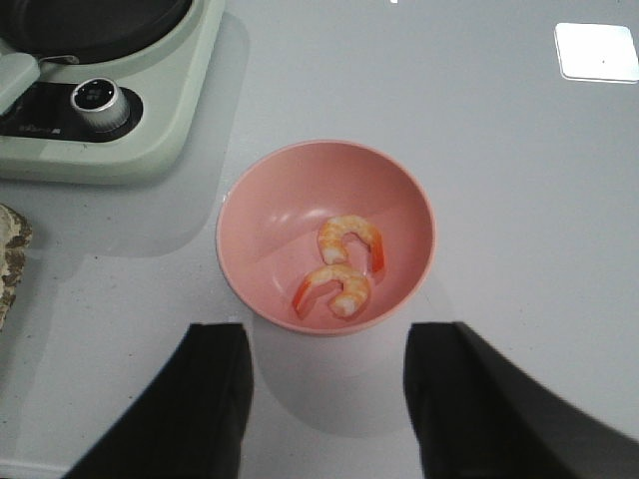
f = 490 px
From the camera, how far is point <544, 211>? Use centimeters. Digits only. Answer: 37.1
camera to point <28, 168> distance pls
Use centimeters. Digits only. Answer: 34.5
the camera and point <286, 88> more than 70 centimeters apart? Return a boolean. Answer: false
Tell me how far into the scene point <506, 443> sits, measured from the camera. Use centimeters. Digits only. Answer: 7.7
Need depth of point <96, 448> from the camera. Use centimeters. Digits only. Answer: 7.5
